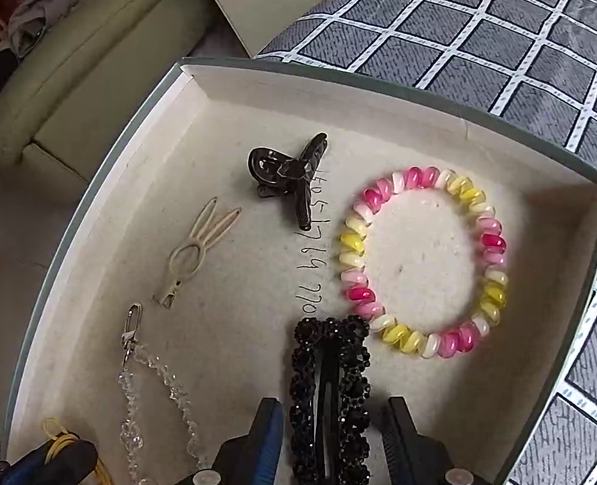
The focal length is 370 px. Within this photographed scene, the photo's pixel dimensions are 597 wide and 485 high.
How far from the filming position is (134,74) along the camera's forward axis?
82.4 centimetres

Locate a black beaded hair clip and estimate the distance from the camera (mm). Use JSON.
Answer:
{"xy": [331, 424], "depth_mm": 110}

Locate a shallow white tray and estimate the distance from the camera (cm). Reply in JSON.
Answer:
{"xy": [400, 93], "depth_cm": 13.4}

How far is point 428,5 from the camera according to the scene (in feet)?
0.645

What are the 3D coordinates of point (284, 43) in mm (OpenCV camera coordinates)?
(-12, -132, 219)

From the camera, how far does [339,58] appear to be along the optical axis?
0.199 m

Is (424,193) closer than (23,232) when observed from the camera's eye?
Yes

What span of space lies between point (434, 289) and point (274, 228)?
71mm

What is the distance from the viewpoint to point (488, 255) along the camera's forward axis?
12.4cm

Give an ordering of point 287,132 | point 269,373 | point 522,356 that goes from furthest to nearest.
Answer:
point 287,132 > point 269,373 > point 522,356

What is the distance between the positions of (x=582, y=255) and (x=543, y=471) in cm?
8.2

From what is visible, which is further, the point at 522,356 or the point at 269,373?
the point at 269,373

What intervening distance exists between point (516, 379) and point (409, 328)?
0.138 ft

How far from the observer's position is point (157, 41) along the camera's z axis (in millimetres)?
826

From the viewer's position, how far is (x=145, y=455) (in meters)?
0.138

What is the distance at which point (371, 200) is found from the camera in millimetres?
144

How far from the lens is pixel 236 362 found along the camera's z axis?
0.460 feet

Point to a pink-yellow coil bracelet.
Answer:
(424, 262)

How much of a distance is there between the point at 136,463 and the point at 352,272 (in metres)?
0.131

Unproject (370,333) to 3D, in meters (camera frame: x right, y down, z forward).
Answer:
(0.026, 0.032, 0.127)

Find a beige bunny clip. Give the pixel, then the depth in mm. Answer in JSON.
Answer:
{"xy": [193, 253], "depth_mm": 169}
